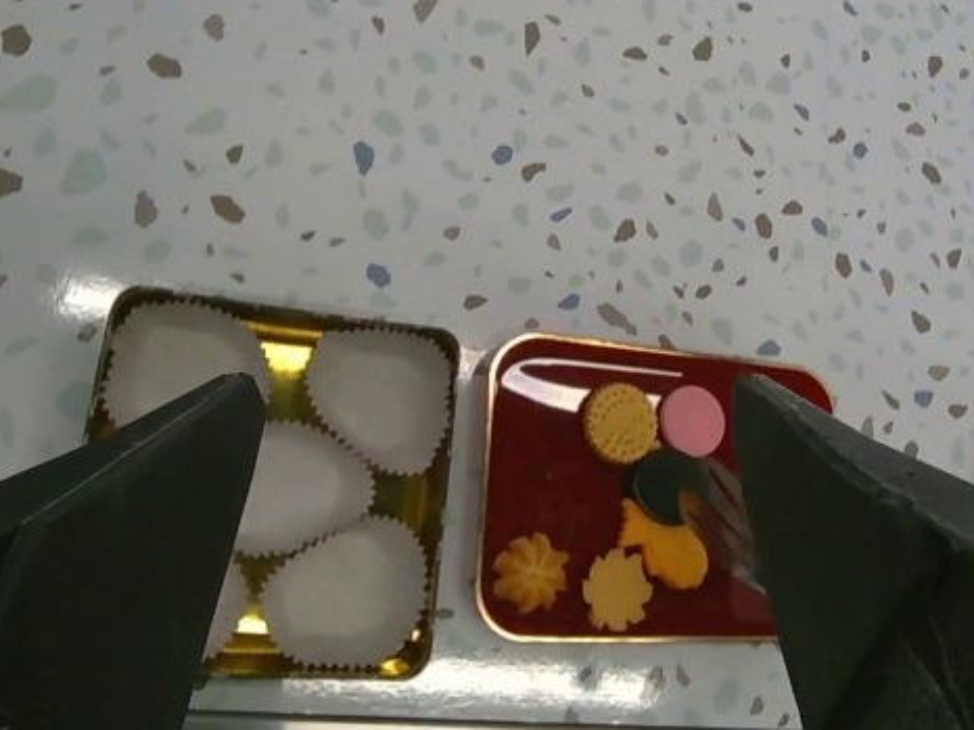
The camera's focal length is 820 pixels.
Which side would I find the pink cookie on relative to my fingers, left or right?
1. left 2. right
Answer: 2
How far sideways must you move the gripper to be aligned with the red tray at pixel 550,486? (Unit: centimeters)
Answer: right: 1.7 centimetres
What's the distance from the claw tips to the gold tray at pixel 289,331?
1. 42.8 centimetres 2. 30.6 centimetres
Answer: 2
depth from camera for the red tray at pixel 550,486
1. 12.0 centimetres 2. 23.9 centimetres 3. 47.6 centimetres 4. 95.1 centimetres
Answer: 3
